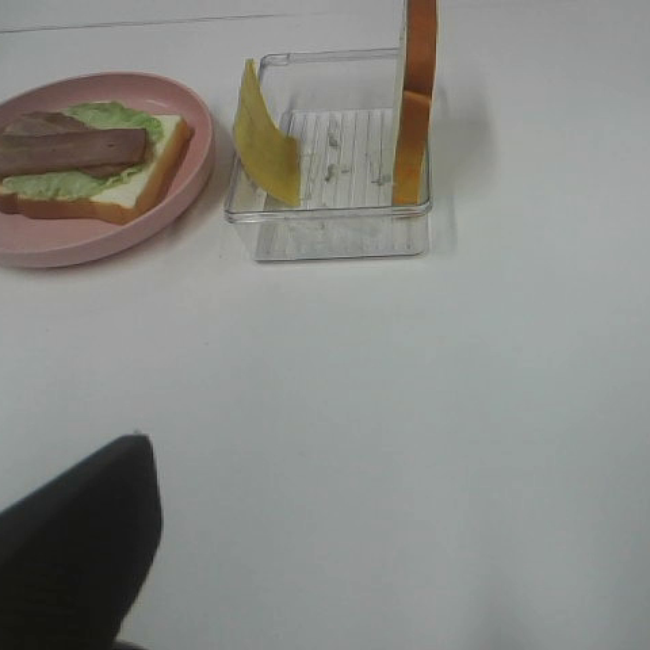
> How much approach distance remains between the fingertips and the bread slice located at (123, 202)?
0.375 m
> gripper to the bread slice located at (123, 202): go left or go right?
Left
